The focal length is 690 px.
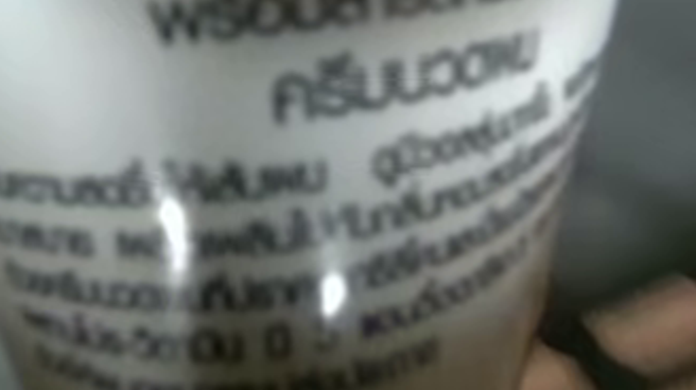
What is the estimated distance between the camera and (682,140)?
0.172 m

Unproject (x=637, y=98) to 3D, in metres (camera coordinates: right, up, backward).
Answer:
(0.066, 0.022, -0.163)

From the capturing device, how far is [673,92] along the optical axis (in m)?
0.164

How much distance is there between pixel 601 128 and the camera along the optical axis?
16.5 cm

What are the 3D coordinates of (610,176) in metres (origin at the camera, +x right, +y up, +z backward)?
(0.064, 0.005, -0.174)

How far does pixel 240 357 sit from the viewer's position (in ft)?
0.171

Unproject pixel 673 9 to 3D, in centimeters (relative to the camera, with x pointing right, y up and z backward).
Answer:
(7.1, 4.1, -15.2)

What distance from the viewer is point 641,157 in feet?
0.566

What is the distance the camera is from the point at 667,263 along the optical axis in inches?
6.60

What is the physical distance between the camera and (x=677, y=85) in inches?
6.43

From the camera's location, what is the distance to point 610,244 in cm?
17.5

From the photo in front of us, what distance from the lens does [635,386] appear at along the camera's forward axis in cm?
14.9

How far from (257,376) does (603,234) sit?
0.143 metres
